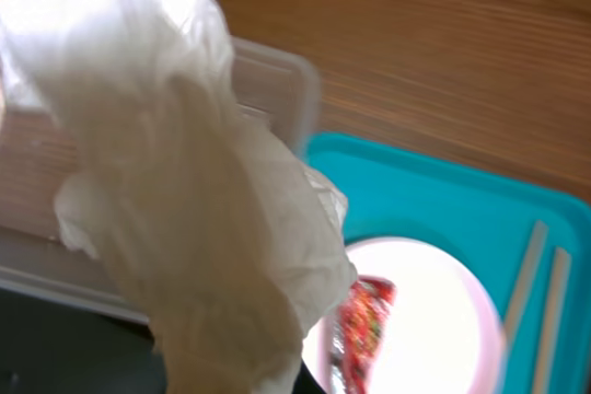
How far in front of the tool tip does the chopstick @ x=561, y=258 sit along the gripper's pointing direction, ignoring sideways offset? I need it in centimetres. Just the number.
20
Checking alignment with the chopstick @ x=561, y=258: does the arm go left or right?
right
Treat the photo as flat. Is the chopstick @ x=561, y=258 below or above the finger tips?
above
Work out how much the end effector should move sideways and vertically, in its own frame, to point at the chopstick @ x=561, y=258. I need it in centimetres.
right: 29 / down: 12
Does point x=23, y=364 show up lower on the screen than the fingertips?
yes
